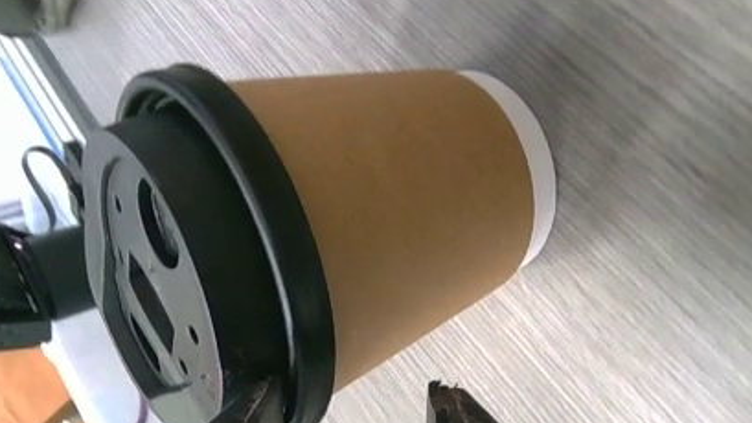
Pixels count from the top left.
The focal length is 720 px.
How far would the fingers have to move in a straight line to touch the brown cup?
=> 5.0cm.
